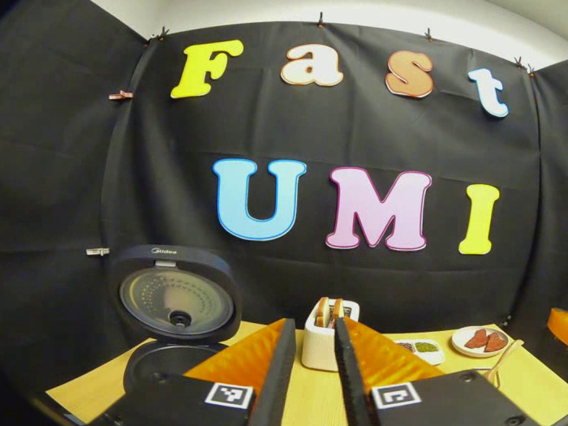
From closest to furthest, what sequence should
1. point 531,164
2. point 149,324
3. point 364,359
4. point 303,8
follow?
point 364,359 → point 149,324 → point 531,164 → point 303,8

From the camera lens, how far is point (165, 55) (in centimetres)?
97.0

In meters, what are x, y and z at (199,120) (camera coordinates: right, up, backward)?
(-0.349, 0.409, -0.953)

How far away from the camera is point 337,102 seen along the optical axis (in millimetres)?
871

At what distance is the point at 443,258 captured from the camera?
0.817 metres

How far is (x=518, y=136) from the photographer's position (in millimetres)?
721

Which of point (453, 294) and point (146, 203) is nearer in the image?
point (453, 294)

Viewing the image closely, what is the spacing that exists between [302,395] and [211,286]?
391mm

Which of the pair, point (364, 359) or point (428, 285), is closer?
point (364, 359)

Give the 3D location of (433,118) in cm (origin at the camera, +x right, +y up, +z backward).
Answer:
(54.5, 39.8, -80.2)

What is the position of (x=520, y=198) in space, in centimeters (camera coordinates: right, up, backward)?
(94.7, 5.6, -74.1)

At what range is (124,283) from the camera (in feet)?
1.149

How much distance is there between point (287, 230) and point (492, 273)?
0.849 meters

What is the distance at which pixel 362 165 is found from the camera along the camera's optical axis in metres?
0.856

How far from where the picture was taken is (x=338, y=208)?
0.868 metres

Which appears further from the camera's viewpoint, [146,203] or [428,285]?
[146,203]

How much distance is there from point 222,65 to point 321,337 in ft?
3.846

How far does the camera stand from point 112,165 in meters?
0.937

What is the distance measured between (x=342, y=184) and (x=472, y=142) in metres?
0.550

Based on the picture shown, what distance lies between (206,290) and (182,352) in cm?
17.4

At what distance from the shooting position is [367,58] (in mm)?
850

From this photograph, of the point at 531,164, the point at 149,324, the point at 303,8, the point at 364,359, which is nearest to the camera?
the point at 364,359

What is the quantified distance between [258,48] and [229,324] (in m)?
1.140
